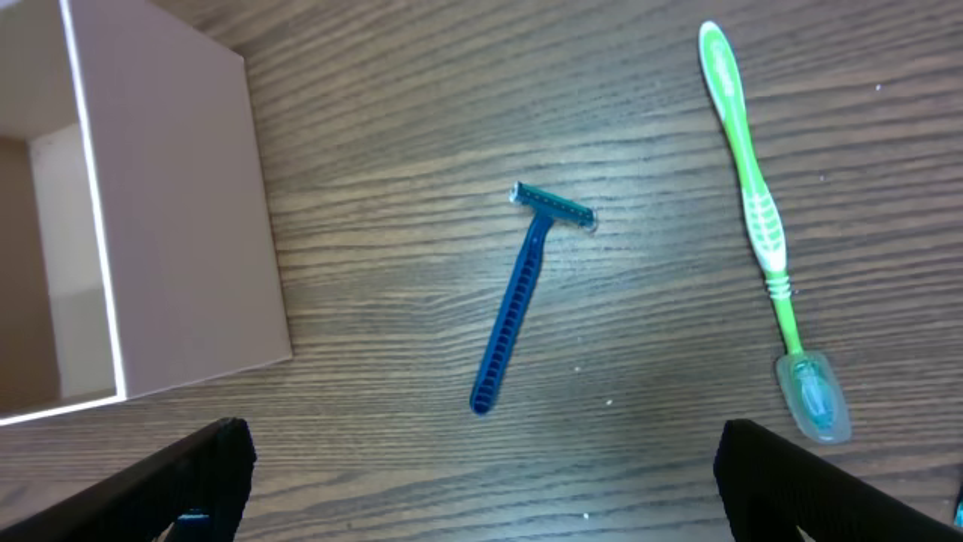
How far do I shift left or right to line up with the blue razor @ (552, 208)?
3.5 centimetres to the right
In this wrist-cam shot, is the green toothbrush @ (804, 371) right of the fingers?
yes
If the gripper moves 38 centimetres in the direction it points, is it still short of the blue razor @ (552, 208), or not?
no
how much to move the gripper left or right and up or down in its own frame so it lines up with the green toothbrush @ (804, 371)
13.4 centimetres to the right; 5.0 centimetres down
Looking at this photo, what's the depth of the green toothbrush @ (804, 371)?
19.9 centimetres
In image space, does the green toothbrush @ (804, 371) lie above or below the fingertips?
above
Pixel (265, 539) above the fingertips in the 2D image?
no
